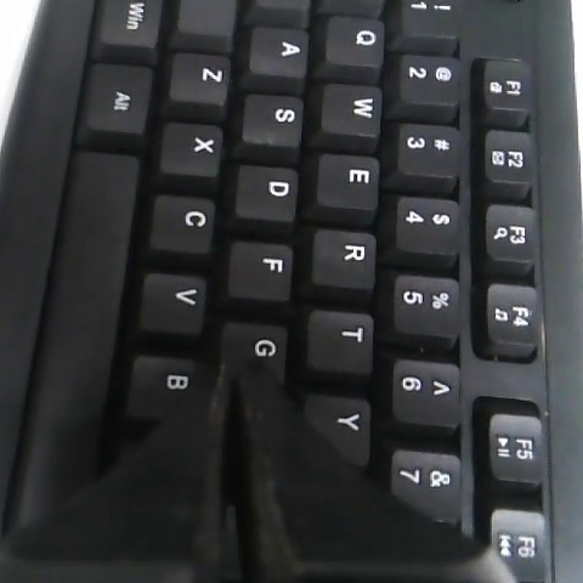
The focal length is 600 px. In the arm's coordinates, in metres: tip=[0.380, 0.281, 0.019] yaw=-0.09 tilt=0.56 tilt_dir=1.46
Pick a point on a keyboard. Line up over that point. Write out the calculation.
Keyboard: at (321, 188)
Where the gripper would land: (230, 432)
Gap right in the image: about 0.021 m
Gap up in the image: about 0.056 m
Image right, in the arm's axes = (cos(yaw), sin(yaw)) = (cos(-0.09), sin(-0.09)) = (0.996, -0.090)
Image up, in the arm's axes = (-sin(yaw), cos(yaw)) = (0.090, 0.996)
Move = gap right * image right + gap up * image up = 0.021 * (0.996, -0.090) + 0.056 * (0.090, 0.996) = (0.026, 0.054) m
Target = tip + move = (0.380, 0.281) + (0.026, 0.054) = (0.406, 0.335) m
Distance to move = sqrt(0.026^2 + 0.054^2) = 0.060 m
Lined up already (within 0.02 m)? 0.060 >= 0.02, so no
